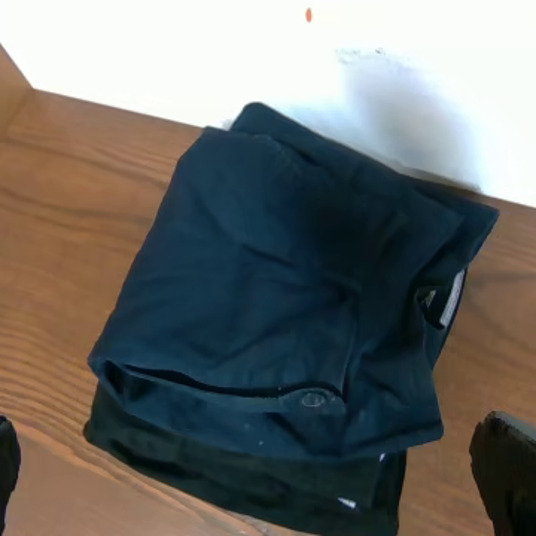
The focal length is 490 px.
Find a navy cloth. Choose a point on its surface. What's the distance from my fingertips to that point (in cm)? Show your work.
Where the fingertips would meet: at (242, 439), depth ≈ 9.5 cm
Navy cloth: at (270, 343), depth ≈ 34.4 cm
Ahead = object depth − fingertip depth = 34.4 − 9.5 = 24.9 cm
Right of the fingertips ≈ 1.7 cm
Down from the fingertips ≈ 1.9 cm
Distance = √(ahead² + right² + down²) = √(24.9² + 1.7² + 1.9²) = 25.0 cm
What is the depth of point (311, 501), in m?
0.364
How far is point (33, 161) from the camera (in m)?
0.549
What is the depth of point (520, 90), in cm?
33.3
